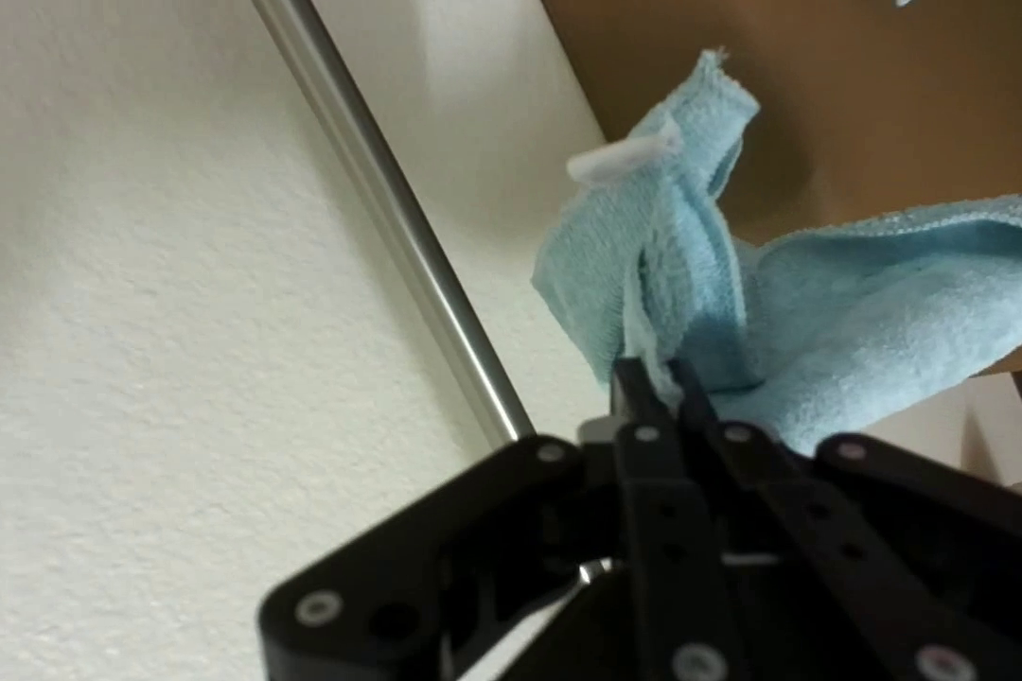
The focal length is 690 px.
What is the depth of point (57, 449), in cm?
23.5
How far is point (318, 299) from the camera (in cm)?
31.1
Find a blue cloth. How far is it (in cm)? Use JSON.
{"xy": [870, 321], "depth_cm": 17.2}
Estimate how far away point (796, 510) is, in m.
0.099
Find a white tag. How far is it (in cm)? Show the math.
Location: (618, 159)
Edges: (570, 177), (679, 134)
Span in pixels = √((679 - 570)² + (177 - 134)²) = 117 px
Actual span ≈ 2.7 cm
Depth = focal length · actual span / span in pixels = 690 · 2.7 / 117 = 15.9 cm
